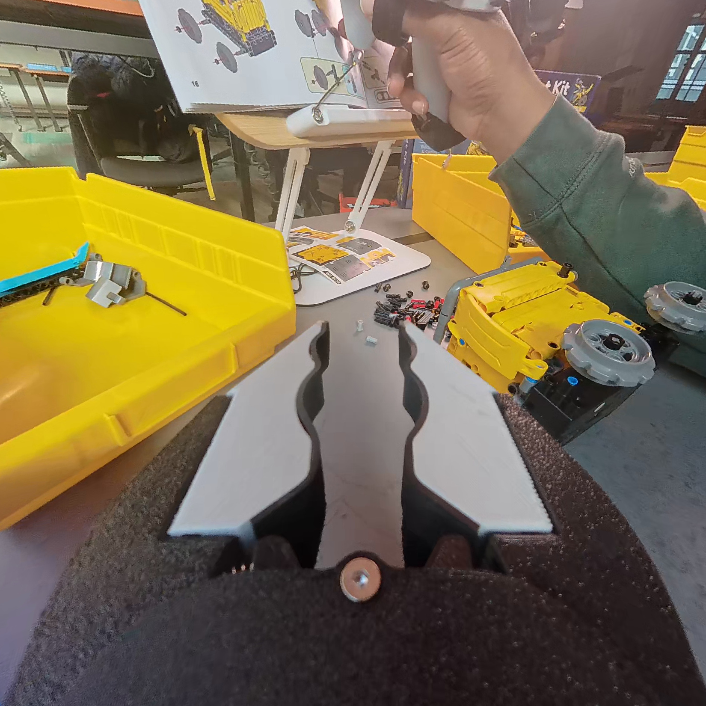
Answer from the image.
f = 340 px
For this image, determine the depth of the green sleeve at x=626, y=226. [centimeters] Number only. 25.4
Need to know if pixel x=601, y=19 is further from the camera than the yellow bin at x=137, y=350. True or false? True.
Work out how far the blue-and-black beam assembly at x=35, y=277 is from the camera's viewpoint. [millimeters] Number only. 345
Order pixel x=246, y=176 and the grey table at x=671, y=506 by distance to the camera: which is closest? grey table at x=671, y=506
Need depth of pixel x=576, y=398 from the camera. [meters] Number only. 0.162
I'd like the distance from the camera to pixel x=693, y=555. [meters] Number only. 0.174
